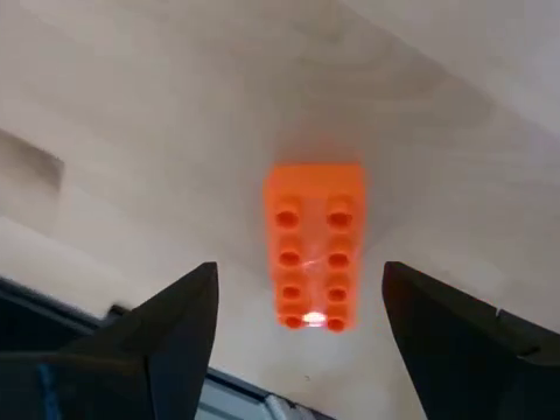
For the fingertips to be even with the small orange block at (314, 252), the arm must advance three centimetres.
